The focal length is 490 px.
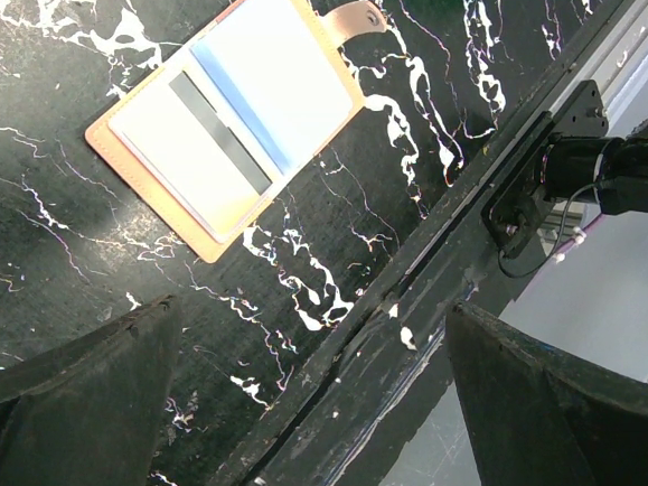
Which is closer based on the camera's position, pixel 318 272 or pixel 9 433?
pixel 9 433

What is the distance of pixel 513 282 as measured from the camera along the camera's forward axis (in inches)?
19.46

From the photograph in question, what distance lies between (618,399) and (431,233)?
0.350 metres

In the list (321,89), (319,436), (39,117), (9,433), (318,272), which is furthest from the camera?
(319,436)

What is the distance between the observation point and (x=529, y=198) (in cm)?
47.2

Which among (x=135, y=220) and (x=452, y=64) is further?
(x=452, y=64)

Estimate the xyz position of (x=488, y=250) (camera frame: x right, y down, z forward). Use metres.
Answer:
(0.158, 0.007, 0.467)

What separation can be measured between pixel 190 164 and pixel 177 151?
0.010 metres

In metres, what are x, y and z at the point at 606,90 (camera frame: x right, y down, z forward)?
(0.307, -0.166, 0.526)

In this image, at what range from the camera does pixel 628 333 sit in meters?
0.672

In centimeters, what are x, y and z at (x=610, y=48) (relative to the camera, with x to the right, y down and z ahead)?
(30.7, -20.8, 51.8)

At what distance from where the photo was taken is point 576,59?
0.489 metres

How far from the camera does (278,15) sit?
0.965ft

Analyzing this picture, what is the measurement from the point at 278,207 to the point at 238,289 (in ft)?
0.199

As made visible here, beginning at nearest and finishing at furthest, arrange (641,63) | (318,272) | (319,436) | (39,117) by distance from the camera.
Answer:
(39,117)
(318,272)
(319,436)
(641,63)

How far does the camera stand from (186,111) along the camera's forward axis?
27.3 cm

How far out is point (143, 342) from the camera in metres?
0.118

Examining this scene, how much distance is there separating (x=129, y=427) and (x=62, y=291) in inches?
7.18

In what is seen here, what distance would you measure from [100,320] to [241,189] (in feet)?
0.369

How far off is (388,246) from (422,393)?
0.152 m

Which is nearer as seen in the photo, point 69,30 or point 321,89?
point 69,30

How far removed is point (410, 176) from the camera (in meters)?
0.390

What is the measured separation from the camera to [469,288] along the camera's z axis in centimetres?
46.0
